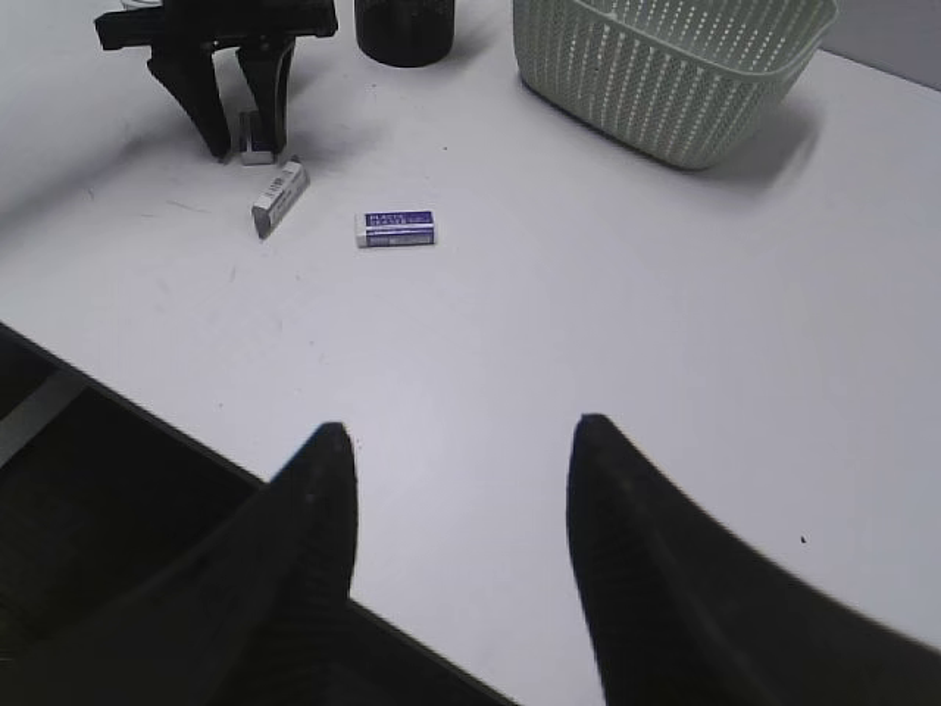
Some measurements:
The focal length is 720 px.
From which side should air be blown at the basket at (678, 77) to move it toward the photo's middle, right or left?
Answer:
right
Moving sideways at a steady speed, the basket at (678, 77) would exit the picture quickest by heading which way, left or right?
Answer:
right
